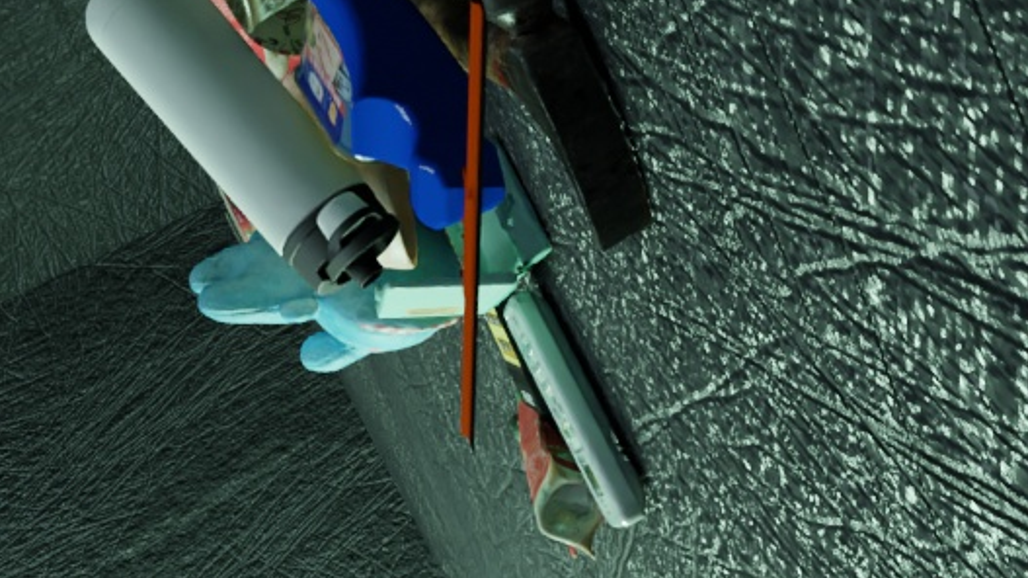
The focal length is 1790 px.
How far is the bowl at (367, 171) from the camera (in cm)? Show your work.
Opposite edges: (298, 55), (414, 267)
Actual span parallel to the image plane ≈ 15.0 cm
Apparent span = √((414 − 298)² + (267 − 55)²) = 242 px
Distance from the camera = focal length × actual span ÷ apparent span = 1790 × 15.0 ÷ 242 = 111.0 cm
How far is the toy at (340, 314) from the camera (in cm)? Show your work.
Opposite edges: (197, 263), (412, 347)
Actual span parallel to the image plane ≈ 15.4 cm
Apparent span = √((412 − 197)² + (347 − 263)²) = 231 px
Distance from the camera = focal length × actual span ÷ apparent span = 1790 × 15.4 ÷ 231 = 119.3 cm
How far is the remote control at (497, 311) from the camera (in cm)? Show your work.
Opposite edges: (495, 211), (521, 393)
Actual span parallel to the image plane ≈ 11.3 cm
Apparent span = √((521 − 495)² + (393 − 211)²) = 184 px
Distance from the camera = focal length × actual span ÷ apparent span = 1790 × 11.3 ÷ 184 = 109.9 cm
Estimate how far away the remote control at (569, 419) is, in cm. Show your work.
Opposite edges: (513, 293), (634, 522)
Actual span parallel to the image plane ≈ 13.8 cm
Apparent span = √((634 − 513)² + (522 − 293)²) = 259 px
Distance from the camera = focal length × actual span ÷ apparent span = 1790 × 13.8 ÷ 259 = 95.4 cm
